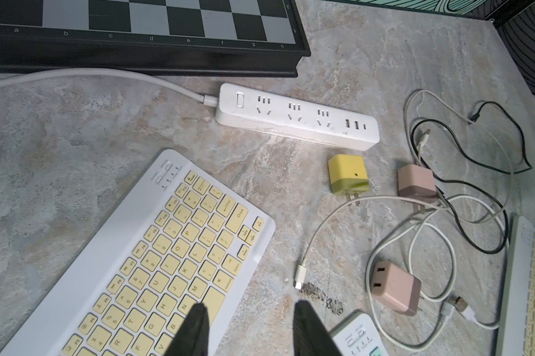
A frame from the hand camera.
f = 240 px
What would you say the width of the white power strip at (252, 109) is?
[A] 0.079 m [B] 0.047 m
[B]
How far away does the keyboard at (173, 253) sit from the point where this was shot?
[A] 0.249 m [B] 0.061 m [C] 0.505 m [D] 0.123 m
[A]
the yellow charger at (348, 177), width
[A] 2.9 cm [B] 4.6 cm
[B]
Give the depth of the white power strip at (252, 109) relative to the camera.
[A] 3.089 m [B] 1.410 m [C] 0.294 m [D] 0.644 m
[C]
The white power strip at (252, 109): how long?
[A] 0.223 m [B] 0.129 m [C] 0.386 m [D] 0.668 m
[A]
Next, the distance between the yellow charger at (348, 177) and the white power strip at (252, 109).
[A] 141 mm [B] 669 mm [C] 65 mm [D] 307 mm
[A]
